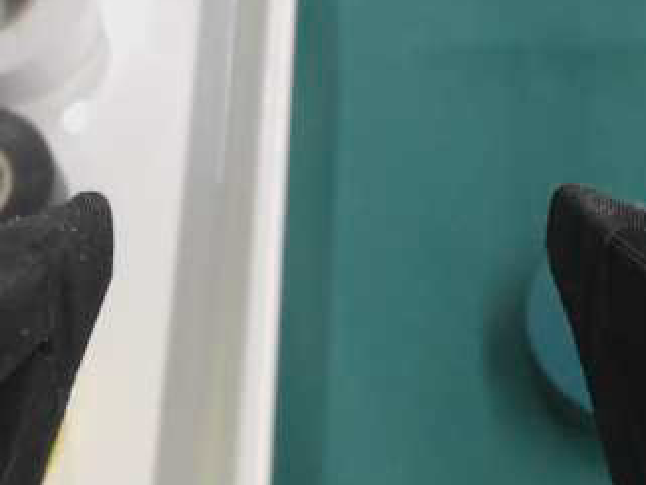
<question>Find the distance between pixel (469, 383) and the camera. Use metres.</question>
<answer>0.411 metres</answer>
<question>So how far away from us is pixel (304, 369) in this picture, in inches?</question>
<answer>16.4 inches</answer>
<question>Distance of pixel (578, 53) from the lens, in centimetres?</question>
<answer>46.5 centimetres</answer>
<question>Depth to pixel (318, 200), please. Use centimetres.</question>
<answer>44.4 centimetres</answer>
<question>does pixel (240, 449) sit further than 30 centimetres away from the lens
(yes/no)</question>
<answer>yes</answer>
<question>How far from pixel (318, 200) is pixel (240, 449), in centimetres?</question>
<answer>11.2 centimetres</answer>
